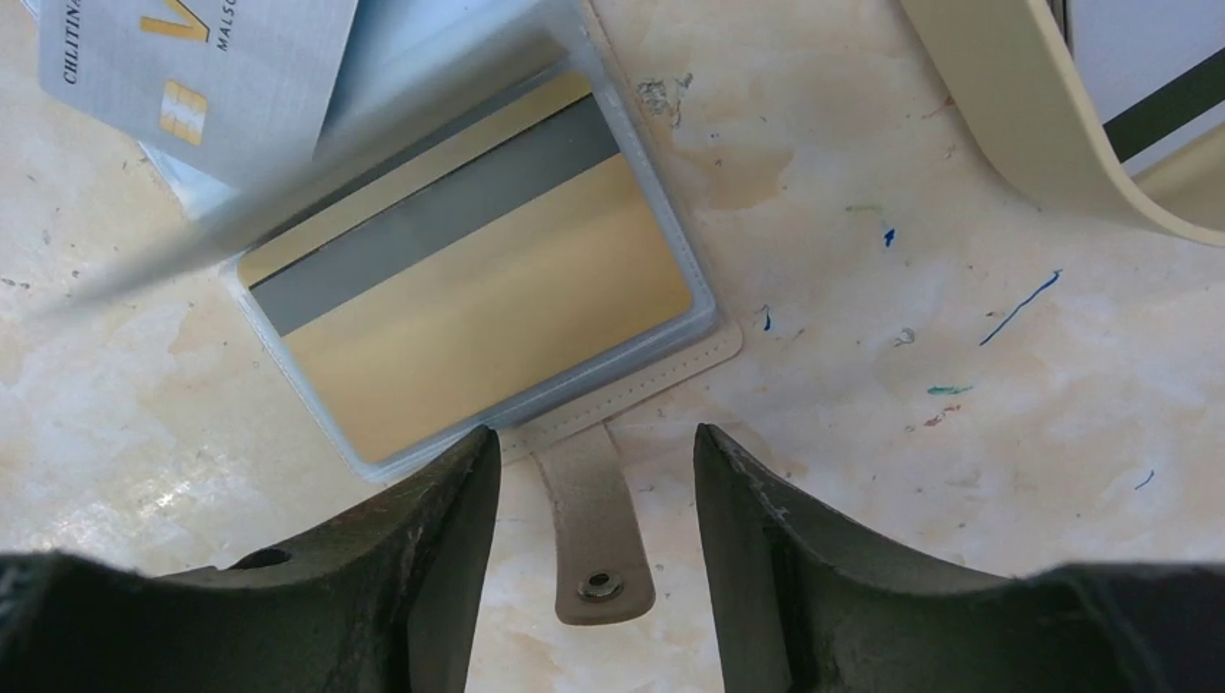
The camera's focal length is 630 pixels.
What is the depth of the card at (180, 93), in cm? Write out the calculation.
Actual size ≈ 5.7 cm
Edge pixels: (49, 93), (331, 93)
Size in the image = 331 - 49 = 282 px
Depth = focal length * actual size / size in the image = 630 * 5.7 / 282 = 12.7 cm
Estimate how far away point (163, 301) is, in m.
0.151
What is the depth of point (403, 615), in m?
0.077
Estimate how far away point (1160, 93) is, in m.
0.108
